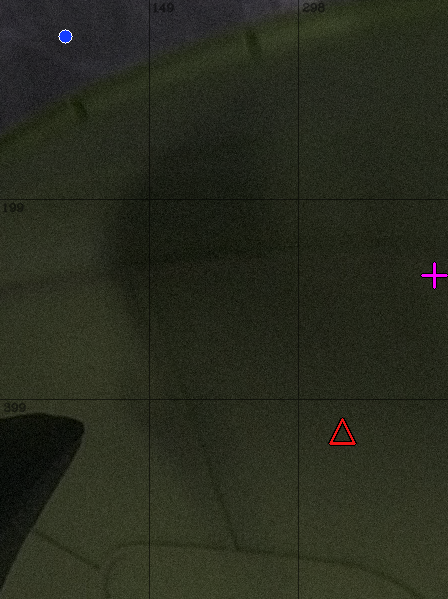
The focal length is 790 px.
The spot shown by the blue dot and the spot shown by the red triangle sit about 5.7 inches from each other.
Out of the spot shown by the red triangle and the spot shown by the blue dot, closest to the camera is the spot shown by the red triangle.
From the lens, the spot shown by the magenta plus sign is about 4.8 inches away.
